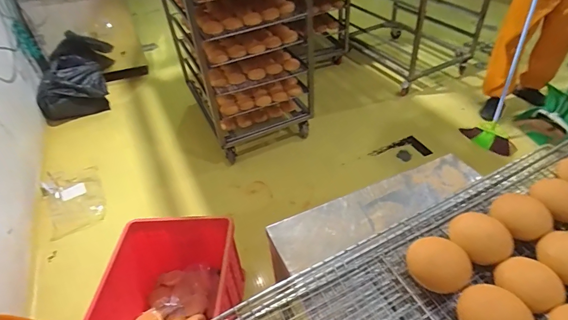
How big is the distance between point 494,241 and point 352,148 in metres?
1.642

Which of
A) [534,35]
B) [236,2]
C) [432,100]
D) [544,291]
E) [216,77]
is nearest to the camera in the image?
[544,291]

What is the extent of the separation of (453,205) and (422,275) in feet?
0.660

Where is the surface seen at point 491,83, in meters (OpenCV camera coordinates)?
(1.301, -0.481, 2.202)

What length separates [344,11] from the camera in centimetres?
269.4

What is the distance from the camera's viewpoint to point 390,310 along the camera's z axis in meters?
0.581

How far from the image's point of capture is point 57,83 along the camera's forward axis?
95.51 inches

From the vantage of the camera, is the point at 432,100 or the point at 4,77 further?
the point at 432,100

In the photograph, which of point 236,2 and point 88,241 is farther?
point 88,241

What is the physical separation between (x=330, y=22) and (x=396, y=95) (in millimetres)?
770

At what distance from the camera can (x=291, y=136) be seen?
234.6 centimetres

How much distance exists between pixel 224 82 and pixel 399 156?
112.5 cm

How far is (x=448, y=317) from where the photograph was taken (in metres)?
0.551

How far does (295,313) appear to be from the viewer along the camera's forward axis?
575mm

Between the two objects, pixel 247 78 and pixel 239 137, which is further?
pixel 239 137

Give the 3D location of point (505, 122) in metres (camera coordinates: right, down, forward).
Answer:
(1.432, -0.241, 2.266)

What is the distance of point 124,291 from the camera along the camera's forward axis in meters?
1.391

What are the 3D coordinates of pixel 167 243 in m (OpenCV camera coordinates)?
(-0.462, 0.329, 1.387)

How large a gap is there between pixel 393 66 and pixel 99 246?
225.7 centimetres

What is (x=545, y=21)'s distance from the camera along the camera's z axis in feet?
6.599

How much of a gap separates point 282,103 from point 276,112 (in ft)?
0.221

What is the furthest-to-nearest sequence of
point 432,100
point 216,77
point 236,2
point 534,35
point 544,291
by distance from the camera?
point 432,100
point 534,35
point 216,77
point 236,2
point 544,291

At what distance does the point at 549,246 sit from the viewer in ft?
1.939
